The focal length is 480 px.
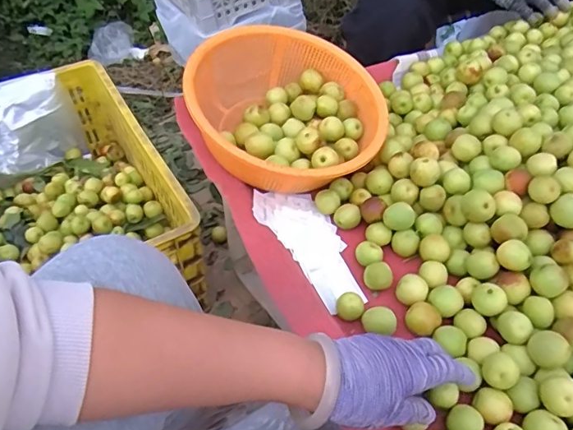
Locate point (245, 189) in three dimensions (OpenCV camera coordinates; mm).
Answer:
(-51, -32, 602)

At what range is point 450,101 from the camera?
708 mm

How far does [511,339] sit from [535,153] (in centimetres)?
23.0

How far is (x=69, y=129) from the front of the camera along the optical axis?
105.9 centimetres

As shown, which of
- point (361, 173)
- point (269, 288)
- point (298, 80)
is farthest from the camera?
point (298, 80)

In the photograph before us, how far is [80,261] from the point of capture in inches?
15.17

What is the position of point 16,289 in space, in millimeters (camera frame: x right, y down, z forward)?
(-163, 45, 288)

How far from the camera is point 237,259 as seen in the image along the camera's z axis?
956mm

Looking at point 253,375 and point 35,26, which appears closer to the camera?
point 253,375

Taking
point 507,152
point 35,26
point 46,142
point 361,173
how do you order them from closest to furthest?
point 507,152 < point 361,173 < point 46,142 < point 35,26

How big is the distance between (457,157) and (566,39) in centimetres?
41.2

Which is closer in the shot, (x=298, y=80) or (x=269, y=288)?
(x=269, y=288)

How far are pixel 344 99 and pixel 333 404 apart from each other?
0.462 meters

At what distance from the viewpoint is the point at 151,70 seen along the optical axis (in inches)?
58.87

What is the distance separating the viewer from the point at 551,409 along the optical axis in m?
0.427

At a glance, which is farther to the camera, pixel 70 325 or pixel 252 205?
pixel 252 205

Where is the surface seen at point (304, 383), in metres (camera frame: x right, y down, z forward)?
(0.014, 0.125, 0.354)

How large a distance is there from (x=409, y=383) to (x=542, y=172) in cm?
31.1

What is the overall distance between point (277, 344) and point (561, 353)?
0.924 feet

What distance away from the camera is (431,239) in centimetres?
55.8

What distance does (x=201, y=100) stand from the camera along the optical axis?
0.677 metres

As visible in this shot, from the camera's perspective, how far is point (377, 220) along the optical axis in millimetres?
583

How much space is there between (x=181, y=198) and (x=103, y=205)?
221 mm
